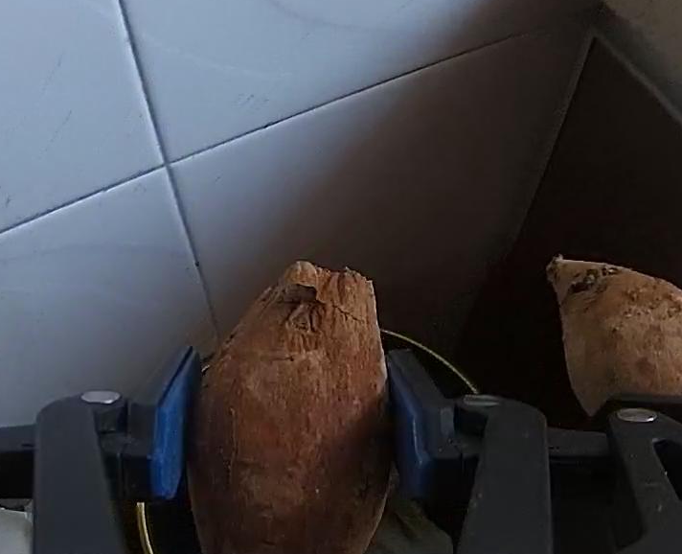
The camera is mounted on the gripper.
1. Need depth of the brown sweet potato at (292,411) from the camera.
Close to 9.8 cm.
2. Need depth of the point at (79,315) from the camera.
Close to 31.8 cm.
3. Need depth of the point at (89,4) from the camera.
Close to 20.1 cm.
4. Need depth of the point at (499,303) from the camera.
Close to 51.9 cm.
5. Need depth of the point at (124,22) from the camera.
Close to 21.3 cm.
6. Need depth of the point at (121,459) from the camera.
Close to 9.1 cm.
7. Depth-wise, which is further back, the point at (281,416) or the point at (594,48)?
The more distant is the point at (594,48).
